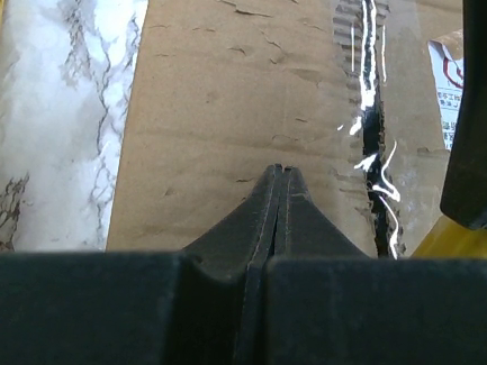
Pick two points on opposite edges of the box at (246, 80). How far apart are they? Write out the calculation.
Physical size ≈ 12.2 cm
Endpoints: (138, 62), (438, 112)
Apparent size = sqrt((438 - 138)^2 + (112 - 62)^2) = 304 px
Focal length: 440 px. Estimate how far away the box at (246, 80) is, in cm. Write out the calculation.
Depth = focal length * physical size / apparent size = 440 * 12.2 / 304 = 17.7 cm
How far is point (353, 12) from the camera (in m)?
0.20
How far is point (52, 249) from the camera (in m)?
0.28
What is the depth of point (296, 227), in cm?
9.2
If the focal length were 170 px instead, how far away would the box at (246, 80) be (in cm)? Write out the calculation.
Depth = focal length * physical size / apparent size = 170 * 12.2 / 304 = 6.8 cm
